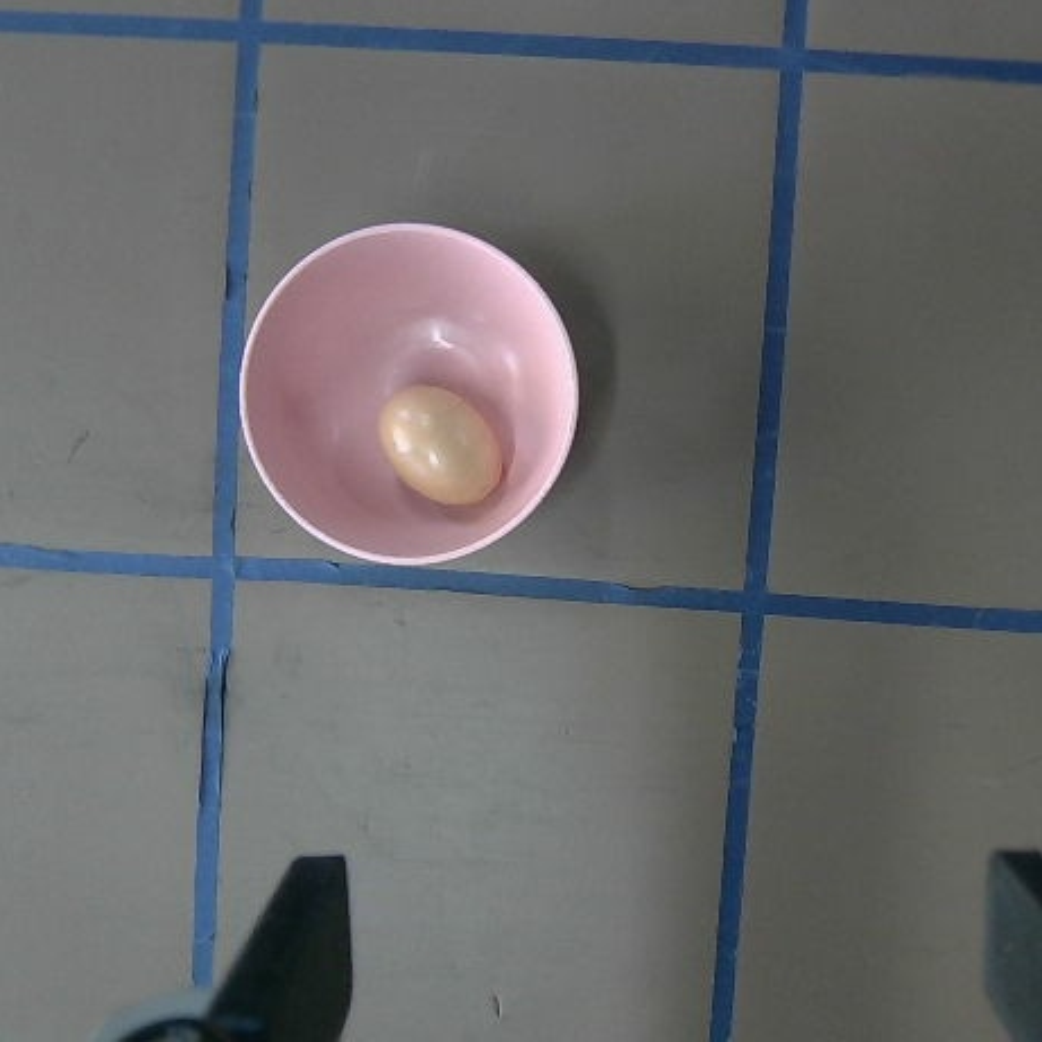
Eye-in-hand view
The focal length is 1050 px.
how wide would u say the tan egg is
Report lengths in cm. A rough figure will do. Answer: 6 centimetres
